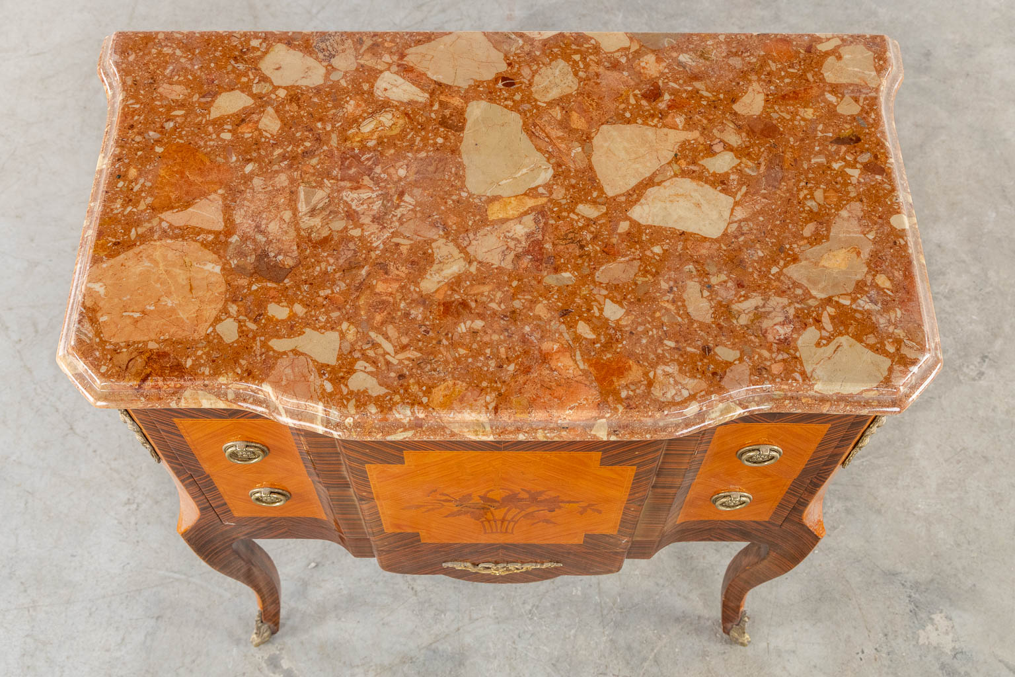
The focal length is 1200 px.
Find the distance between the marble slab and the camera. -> 122 cm
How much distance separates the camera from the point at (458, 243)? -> 122 cm
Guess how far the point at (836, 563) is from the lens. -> 177 cm
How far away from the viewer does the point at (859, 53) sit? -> 134 cm
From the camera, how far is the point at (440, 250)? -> 121 cm
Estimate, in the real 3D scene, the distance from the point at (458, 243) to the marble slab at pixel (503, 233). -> 5 cm
